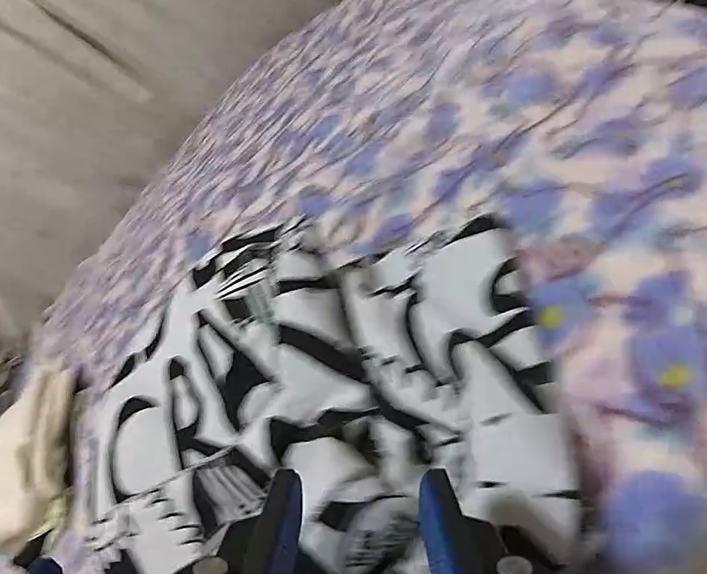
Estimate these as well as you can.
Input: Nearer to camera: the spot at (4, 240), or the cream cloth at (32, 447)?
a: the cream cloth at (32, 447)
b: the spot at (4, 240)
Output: a
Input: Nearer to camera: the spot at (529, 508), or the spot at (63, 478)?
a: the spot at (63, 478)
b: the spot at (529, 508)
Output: b
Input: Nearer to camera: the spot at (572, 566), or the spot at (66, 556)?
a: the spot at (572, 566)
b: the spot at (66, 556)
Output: a
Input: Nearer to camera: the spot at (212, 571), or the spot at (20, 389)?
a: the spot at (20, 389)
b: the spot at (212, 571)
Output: b
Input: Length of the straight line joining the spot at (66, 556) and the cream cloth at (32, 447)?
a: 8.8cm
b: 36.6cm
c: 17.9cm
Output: c
